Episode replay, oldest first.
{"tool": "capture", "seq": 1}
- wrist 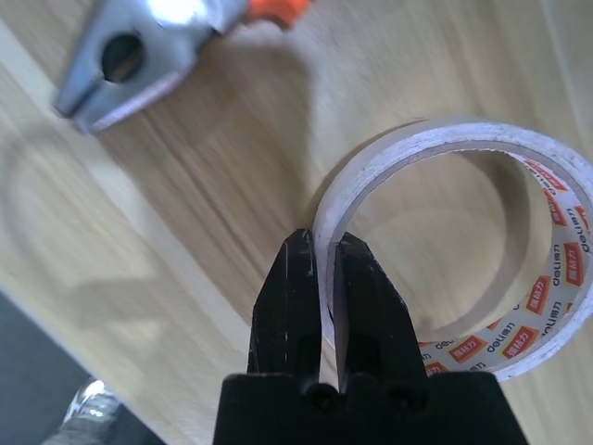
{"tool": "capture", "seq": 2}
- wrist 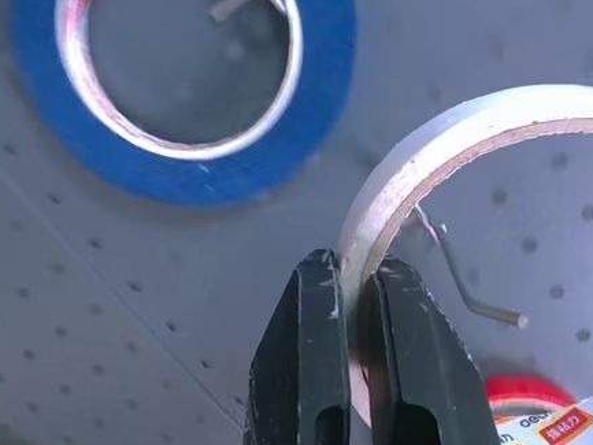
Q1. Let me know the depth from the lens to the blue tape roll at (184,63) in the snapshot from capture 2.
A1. 19.9 cm

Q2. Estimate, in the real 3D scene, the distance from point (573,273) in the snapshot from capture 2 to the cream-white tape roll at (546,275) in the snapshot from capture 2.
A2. 1.0 cm

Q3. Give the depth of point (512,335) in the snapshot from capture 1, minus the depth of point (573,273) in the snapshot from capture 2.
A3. -7.9 cm

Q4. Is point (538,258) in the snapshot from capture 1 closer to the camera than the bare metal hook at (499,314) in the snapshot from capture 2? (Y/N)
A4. Y

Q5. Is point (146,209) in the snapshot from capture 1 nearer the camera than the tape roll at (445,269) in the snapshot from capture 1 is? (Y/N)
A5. Y

